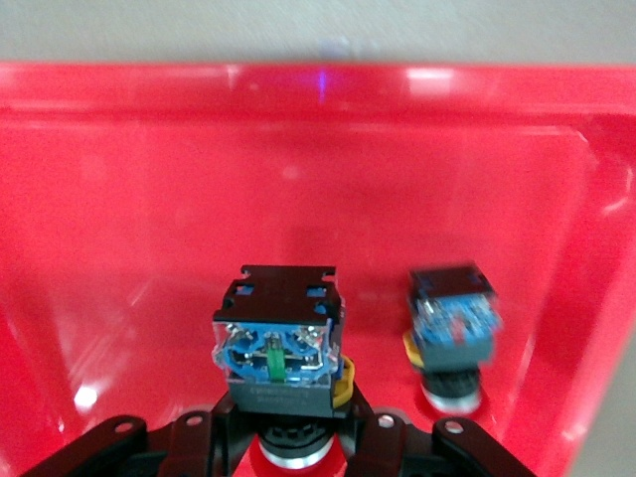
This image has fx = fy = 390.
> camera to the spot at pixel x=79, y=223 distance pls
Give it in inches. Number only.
7.1
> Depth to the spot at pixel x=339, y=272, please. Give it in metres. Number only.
0.190
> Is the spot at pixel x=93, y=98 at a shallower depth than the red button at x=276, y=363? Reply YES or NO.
NO.
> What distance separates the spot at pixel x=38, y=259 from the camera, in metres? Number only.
0.191
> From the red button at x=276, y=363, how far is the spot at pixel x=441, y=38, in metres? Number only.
0.129
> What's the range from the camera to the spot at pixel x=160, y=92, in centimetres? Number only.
13.1
